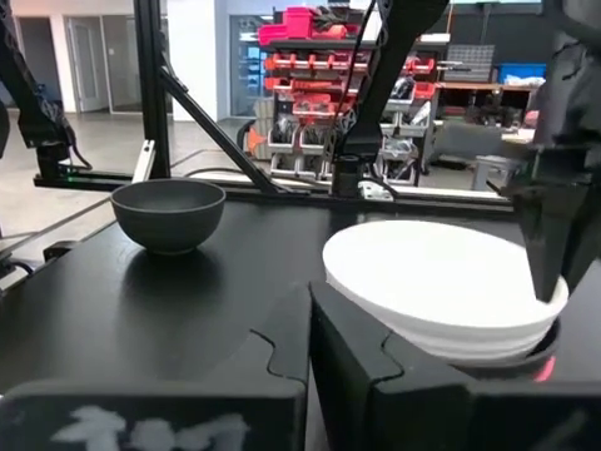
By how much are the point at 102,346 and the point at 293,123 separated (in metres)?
2.099

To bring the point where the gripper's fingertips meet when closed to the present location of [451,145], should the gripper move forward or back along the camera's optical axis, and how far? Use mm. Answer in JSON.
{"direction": "forward", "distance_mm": 150}

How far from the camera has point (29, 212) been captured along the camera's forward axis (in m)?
2.778

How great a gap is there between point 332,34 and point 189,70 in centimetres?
323.6

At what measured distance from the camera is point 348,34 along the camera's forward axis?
79.58 inches

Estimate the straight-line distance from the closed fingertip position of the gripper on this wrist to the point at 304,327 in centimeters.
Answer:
3.4

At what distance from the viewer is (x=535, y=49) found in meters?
3.554

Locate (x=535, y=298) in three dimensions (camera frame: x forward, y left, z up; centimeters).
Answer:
(27.4, -15.2, -4.8)

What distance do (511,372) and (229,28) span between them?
507.6 centimetres

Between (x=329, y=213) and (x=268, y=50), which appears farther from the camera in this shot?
(x=268, y=50)

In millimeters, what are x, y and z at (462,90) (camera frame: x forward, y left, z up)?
(3469, -1338, 1120)

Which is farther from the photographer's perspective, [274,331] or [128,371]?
[128,371]

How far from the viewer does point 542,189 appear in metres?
0.261

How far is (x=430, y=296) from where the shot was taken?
296mm

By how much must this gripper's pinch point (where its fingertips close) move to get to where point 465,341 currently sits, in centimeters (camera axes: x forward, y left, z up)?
(10.6, -8.3, -4.1)

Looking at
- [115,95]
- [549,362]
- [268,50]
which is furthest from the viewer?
[115,95]

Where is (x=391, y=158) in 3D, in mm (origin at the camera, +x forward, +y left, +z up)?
(2257, -489, 366)

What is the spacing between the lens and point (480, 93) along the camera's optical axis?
11.337 feet

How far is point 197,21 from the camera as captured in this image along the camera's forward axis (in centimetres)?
457.4

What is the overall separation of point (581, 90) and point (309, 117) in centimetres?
206.9

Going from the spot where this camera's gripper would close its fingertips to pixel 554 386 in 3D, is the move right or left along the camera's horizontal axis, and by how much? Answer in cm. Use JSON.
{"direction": "right", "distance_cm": 2.1}

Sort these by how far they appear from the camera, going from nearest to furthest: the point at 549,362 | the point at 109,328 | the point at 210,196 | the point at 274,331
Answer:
1. the point at 274,331
2. the point at 549,362
3. the point at 109,328
4. the point at 210,196

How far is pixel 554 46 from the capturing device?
27.4 centimetres

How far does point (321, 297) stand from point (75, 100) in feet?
18.303

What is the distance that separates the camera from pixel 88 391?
0.033m

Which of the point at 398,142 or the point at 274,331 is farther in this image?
the point at 398,142

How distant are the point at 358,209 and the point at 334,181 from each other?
2.74 inches
